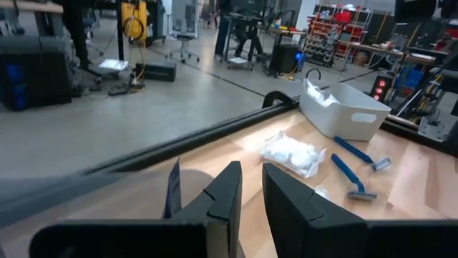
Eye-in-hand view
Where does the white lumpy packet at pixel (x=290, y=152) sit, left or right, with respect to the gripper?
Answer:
Right
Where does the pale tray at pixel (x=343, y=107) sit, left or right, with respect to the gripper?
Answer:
Right
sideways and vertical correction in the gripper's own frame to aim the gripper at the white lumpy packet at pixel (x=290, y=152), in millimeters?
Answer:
88 millimeters to the right, then 109 millimeters down
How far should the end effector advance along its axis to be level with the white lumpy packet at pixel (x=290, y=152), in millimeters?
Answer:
254 millimeters
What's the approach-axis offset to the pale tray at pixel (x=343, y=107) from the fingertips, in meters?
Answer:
0.361 meters
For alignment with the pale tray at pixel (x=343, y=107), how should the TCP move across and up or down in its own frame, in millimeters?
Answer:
218 millimeters to the right, then 60 millimeters down
